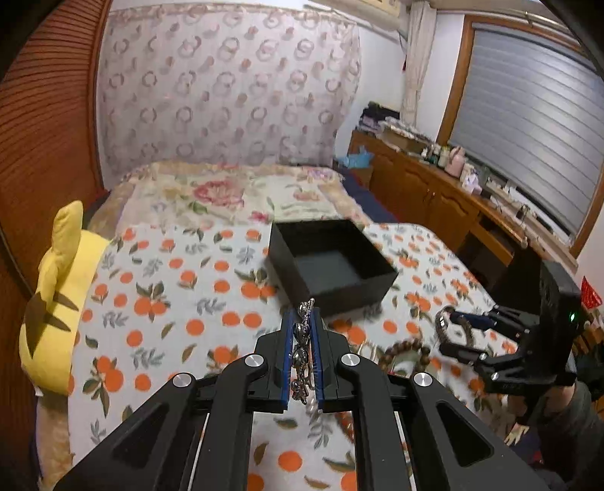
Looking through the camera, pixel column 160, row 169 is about 108 cm away.
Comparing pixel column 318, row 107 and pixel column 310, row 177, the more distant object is pixel column 318, row 107.
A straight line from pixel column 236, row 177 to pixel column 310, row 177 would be 45 cm long.
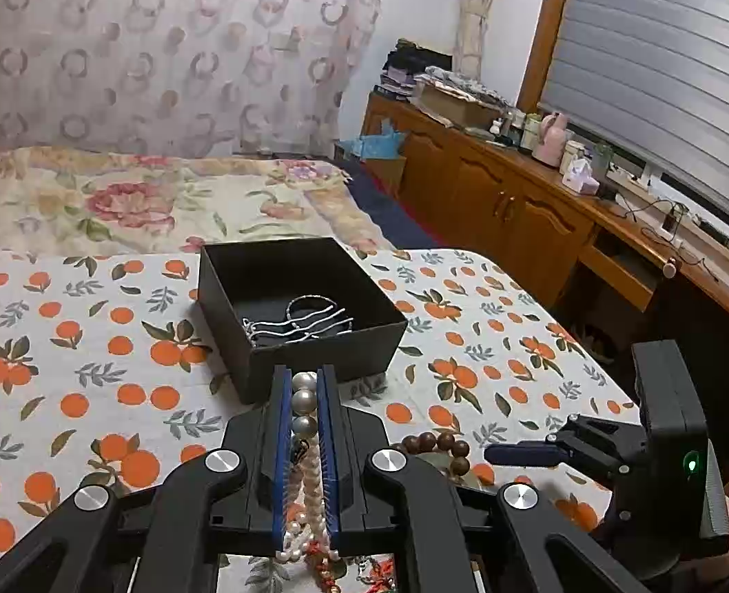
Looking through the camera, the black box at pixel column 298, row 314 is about 38 cm away.
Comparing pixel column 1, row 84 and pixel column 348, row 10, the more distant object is pixel column 348, row 10.
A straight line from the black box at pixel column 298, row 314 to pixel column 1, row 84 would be 203 cm long.
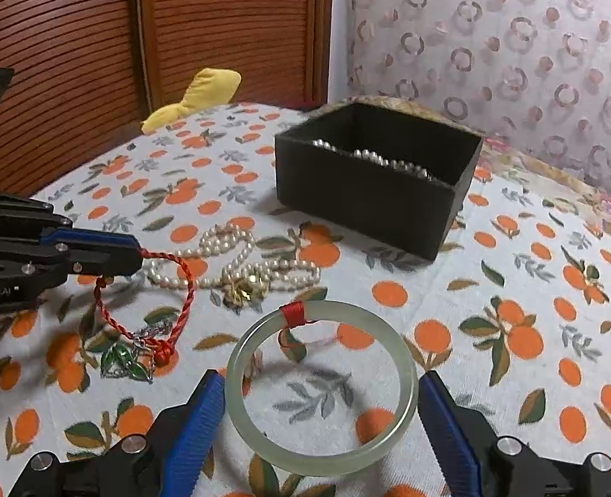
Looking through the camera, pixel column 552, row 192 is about 93 cm away.
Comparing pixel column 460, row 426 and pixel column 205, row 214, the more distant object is pixel column 205, row 214.
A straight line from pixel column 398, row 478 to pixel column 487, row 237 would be 19 cm long.
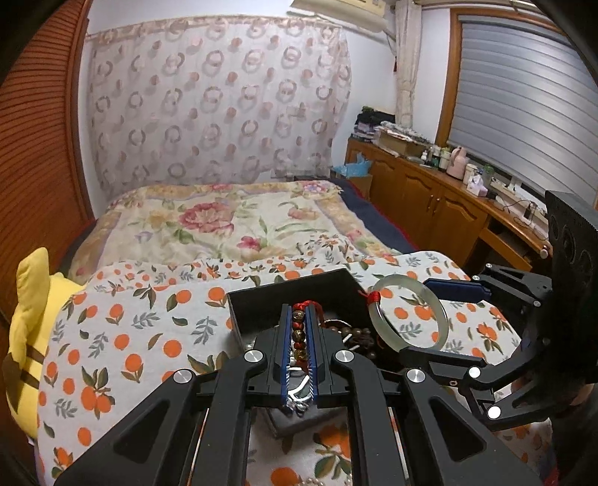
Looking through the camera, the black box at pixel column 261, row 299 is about 21 cm away.
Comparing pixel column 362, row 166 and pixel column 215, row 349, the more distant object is pixel column 362, row 166.
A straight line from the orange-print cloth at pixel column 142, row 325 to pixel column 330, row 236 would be 80 cm long.
